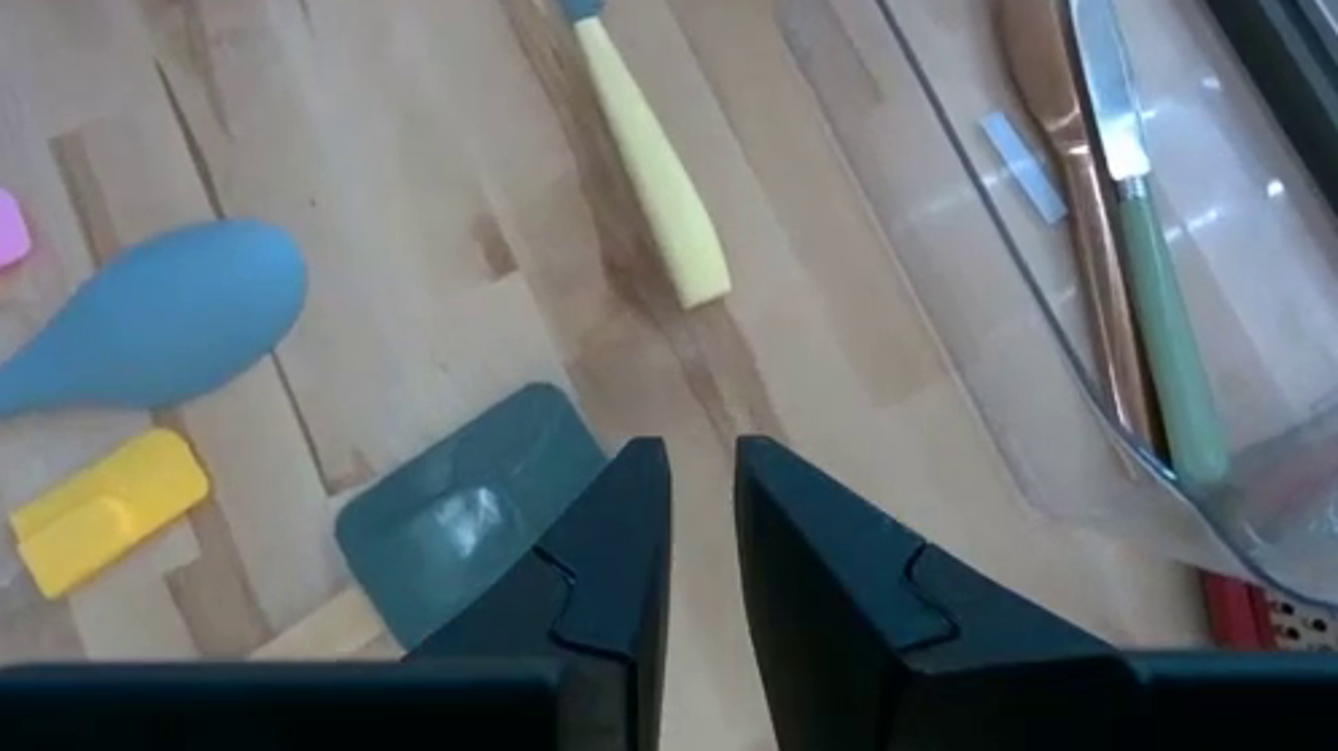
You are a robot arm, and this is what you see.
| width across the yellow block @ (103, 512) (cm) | 3.1 |
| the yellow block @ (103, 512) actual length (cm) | 5.9 |
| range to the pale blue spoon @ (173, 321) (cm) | 28.7 |
